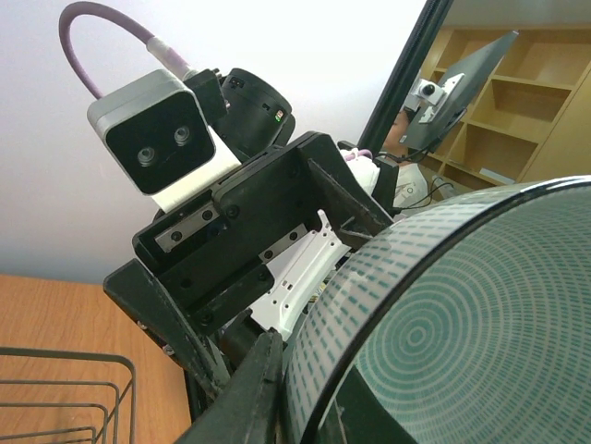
From the camera, how far is the spot at (26,244)?
A) 63mm B) 137mm C) 298mm D) 645mm
Answer: D) 645mm
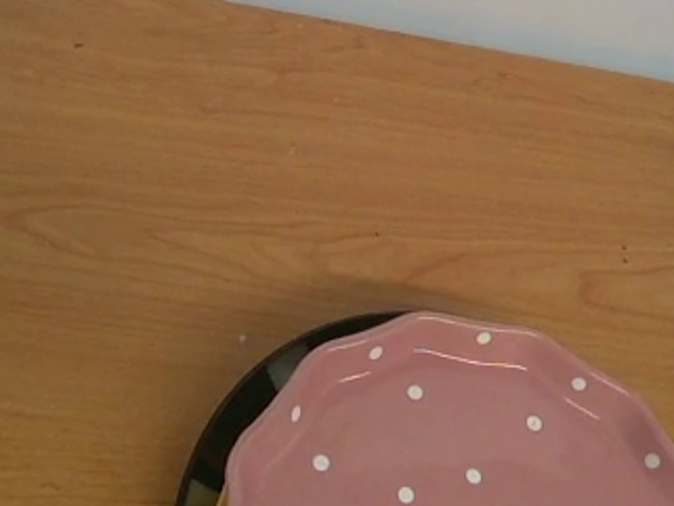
From the camera, how far is the spot at (248,34)?
A) 257mm B) 528mm C) 125mm D) 61mm
Answer: B) 528mm
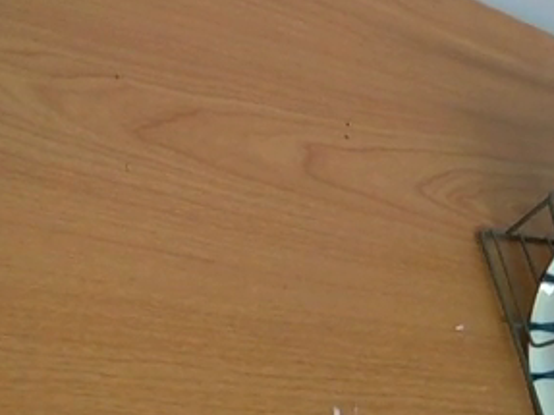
From the camera, how far is the spot at (331,377)?
A) 848mm B) 396mm C) 185mm D) 87mm
Answer: B) 396mm
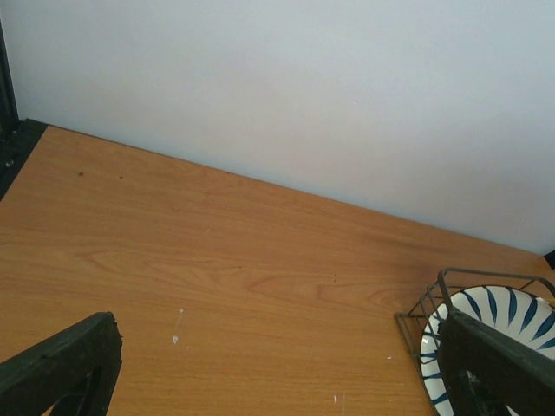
From the camera, how far is the spot at (440,164)?
A) 2037mm B) 1360mm C) 606mm D) 907mm
Answer: C) 606mm
